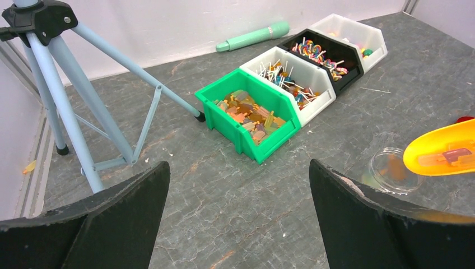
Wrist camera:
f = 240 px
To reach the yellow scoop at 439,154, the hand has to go right.
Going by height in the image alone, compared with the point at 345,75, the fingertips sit lower.
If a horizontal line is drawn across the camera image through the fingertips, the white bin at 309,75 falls above it.
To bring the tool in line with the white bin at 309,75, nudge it right.
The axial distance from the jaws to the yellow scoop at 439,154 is 8.6 cm.
